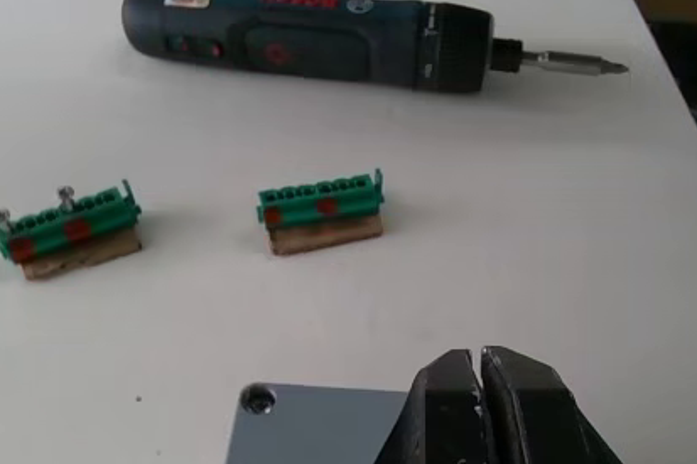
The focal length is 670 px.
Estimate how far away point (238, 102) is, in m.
0.316
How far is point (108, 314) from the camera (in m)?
0.240
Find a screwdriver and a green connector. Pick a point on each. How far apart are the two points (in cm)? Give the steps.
Screwdriver: at (405, 43), depth ≈ 30.4 cm
Green connector: at (294, 206), depth ≈ 25.5 cm
Difference in the image plane ≈ 9.3 cm
Depth difference = 30.4 − 25.5 = 4.9 cm
Total distance = √(difference in the image plane² + depth difference²) = √(9.3² + 4.9²) = 10.5 cm
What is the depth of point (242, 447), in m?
0.150
